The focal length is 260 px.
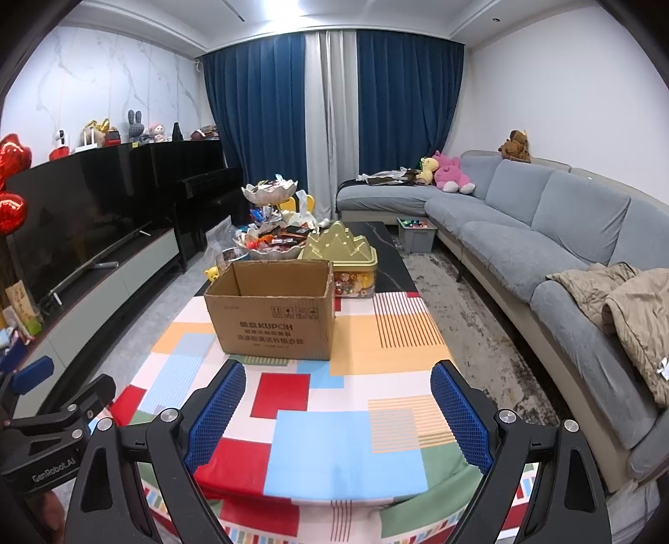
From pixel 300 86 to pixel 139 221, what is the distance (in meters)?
2.11

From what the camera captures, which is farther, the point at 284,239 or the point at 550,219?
the point at 550,219

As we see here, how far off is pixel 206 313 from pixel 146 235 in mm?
1466

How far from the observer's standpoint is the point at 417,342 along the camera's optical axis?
52.9cm

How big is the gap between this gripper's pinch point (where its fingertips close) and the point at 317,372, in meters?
0.36

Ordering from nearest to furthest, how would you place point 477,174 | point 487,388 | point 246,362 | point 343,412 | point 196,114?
1. point 343,412
2. point 246,362
3. point 487,388
4. point 477,174
5. point 196,114

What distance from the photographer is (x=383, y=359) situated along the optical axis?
0.49 meters

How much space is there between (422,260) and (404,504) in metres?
1.74

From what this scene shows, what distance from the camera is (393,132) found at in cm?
245.2

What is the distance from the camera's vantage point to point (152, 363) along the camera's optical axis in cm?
46.6

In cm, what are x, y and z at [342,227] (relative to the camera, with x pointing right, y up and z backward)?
(1.0, 15.2, -63.6)

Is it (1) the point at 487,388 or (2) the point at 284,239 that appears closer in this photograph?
(2) the point at 284,239

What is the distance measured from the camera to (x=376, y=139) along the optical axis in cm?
248.5

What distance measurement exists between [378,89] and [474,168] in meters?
1.35

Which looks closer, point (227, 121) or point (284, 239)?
point (284, 239)

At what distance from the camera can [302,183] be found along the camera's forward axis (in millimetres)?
2705

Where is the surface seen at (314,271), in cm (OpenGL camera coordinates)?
(-5.2, 3.5, -55.3)

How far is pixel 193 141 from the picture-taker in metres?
1.91

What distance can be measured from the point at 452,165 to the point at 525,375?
7.521 feet

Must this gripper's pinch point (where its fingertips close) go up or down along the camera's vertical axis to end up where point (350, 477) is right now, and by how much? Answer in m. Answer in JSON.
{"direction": "down", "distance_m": 0.224}

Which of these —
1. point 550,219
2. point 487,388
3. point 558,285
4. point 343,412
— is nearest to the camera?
point 343,412

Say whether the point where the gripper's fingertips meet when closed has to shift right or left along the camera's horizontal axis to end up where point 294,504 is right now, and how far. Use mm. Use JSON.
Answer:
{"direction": "left", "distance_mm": 60}

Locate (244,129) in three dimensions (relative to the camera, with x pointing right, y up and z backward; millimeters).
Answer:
(-1062, 1798, -2387)

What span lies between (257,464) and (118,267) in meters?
1.44

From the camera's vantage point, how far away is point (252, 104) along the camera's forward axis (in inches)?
87.25

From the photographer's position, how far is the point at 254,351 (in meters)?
0.49

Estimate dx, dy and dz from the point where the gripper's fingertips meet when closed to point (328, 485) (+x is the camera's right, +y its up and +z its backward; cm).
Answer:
(-1.5, -23.1, -14.7)
